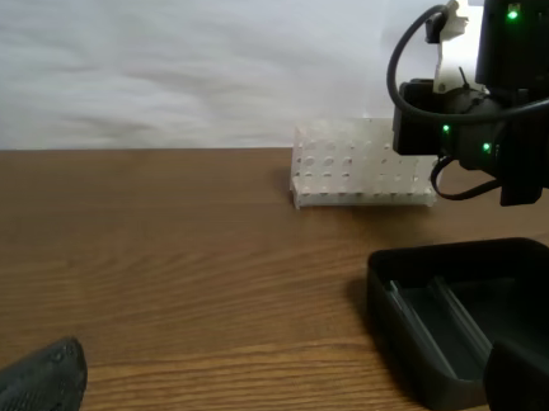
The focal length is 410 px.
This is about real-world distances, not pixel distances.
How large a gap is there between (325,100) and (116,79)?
29.9 cm

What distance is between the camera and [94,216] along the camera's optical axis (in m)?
0.452

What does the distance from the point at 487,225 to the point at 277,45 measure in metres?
0.363

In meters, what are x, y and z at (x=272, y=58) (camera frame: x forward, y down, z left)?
(0.582, -0.206, 0.002)

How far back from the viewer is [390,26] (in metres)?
0.587

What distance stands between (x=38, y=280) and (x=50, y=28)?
330 mm

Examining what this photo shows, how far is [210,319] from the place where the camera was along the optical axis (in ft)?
1.096

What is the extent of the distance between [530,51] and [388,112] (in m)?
0.400

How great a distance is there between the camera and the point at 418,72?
0.631 metres

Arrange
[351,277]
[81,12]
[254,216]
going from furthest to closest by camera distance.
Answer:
1. [81,12]
2. [254,216]
3. [351,277]

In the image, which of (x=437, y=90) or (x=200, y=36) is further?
(x=200, y=36)

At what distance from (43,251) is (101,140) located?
0.247 metres

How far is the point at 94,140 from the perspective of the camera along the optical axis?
0.594 meters

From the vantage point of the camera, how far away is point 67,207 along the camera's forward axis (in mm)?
464

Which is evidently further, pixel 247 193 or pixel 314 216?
pixel 247 193

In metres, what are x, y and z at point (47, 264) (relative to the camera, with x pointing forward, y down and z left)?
(0.379, 0.054, 0.208)

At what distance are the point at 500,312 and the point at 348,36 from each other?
41.6 cm

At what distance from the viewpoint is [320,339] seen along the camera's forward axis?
324 millimetres

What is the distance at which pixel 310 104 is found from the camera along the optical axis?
2.056ft

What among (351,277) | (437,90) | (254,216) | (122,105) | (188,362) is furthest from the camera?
(122,105)

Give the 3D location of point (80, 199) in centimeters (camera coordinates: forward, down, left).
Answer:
(47.9, -0.6, 22.4)

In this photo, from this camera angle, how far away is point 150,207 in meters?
0.476

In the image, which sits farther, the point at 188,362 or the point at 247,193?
the point at 247,193
